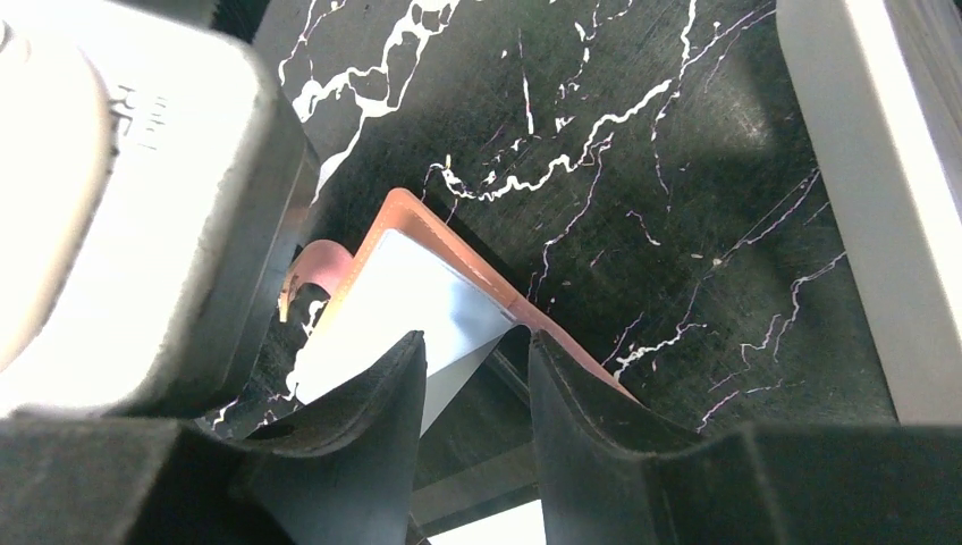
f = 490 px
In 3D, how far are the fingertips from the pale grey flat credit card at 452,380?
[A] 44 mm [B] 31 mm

[A] 44 mm

